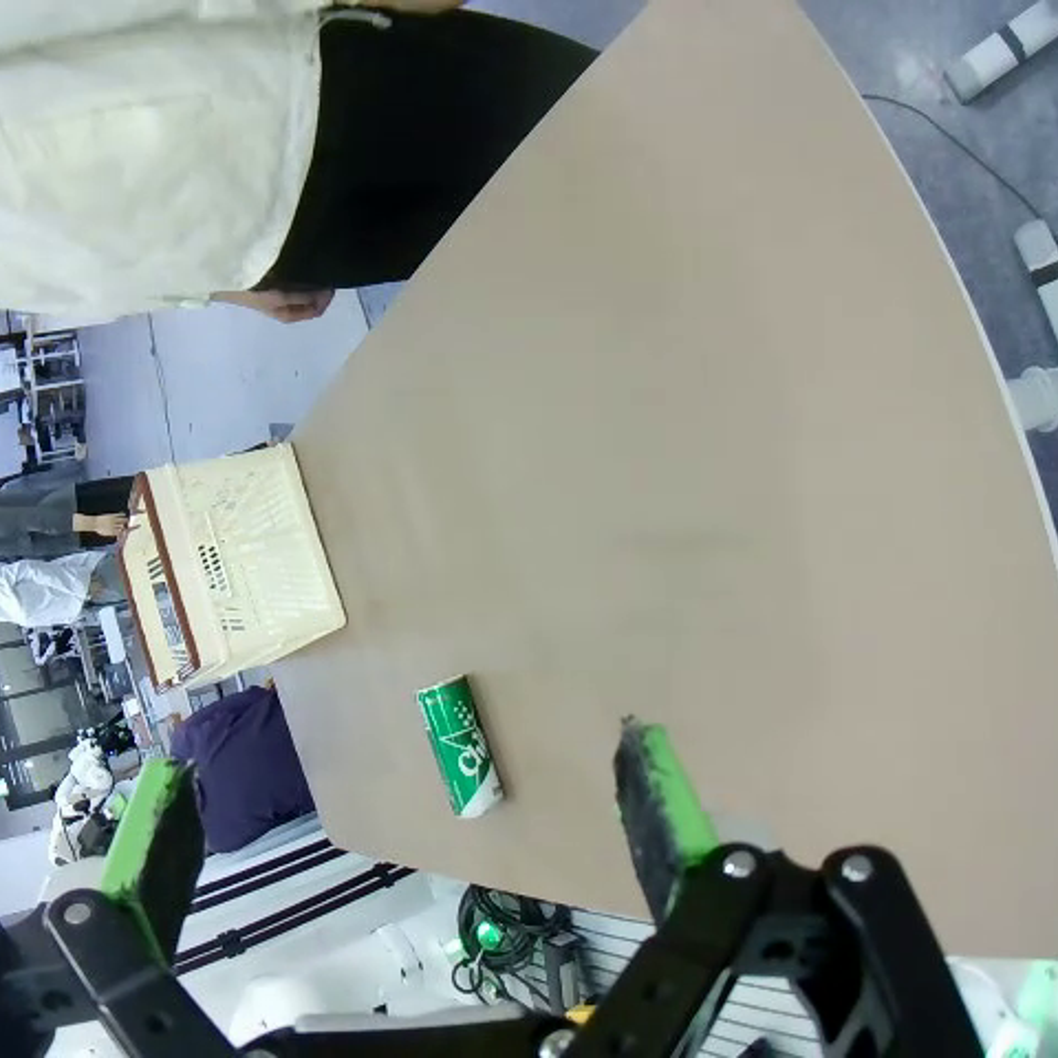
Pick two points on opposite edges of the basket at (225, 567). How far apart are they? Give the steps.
Physical span: about 26.3 cm
Opposite edges: (196, 463), (256, 663)
Span in pixels = sqrt((256 - 196)^2 + (663 - 463)^2) = 209 px
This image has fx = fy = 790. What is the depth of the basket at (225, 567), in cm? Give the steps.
Depth = focal length * physical span / span in pixels = 790 * 26.3 / 209 = 99.4 cm
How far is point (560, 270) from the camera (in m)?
0.538
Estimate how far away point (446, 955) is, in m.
1.078
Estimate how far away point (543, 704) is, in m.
0.674
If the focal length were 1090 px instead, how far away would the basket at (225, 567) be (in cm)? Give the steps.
Depth = focal length * physical span / span in pixels = 1090 * 26.3 / 209 = 137.2 cm
